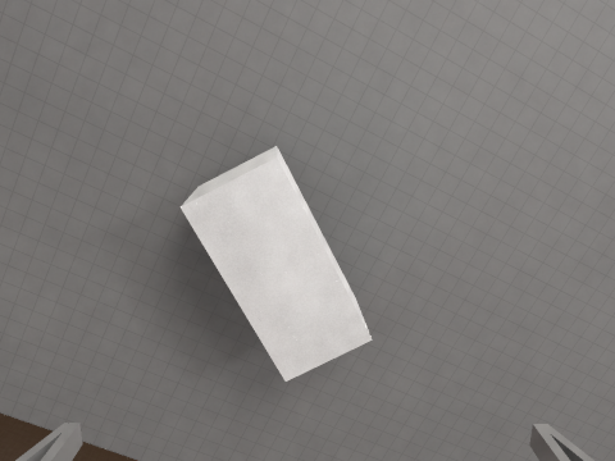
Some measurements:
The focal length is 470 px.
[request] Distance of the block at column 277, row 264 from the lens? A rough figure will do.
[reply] Roughly 22 centimetres from the viewpoint.
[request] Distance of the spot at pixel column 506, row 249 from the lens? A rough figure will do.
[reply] Roughly 28 centimetres from the viewpoint.
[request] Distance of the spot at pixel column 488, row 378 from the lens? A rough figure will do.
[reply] Roughly 30 centimetres from the viewpoint.
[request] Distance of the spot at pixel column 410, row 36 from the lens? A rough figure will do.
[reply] Roughly 25 centimetres from the viewpoint.
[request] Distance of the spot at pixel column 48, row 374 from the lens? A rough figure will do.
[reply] Roughly 28 centimetres from the viewpoint.
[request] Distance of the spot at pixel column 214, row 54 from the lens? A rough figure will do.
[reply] Roughly 24 centimetres from the viewpoint.
